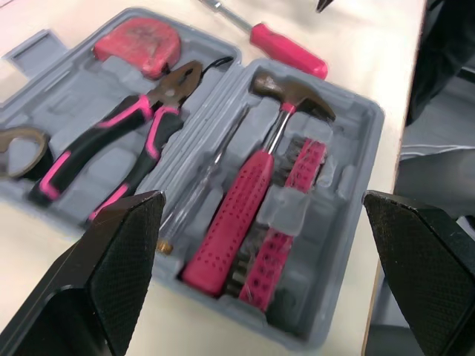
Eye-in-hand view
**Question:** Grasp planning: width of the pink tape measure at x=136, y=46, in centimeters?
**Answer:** Approximately 6.2 centimeters

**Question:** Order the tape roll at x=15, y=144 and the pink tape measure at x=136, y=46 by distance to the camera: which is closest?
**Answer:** The tape roll

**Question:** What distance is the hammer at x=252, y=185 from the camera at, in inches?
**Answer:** Approximately 7.6 inches

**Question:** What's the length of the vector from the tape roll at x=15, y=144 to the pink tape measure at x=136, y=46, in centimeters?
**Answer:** Approximately 11.9 centimeters

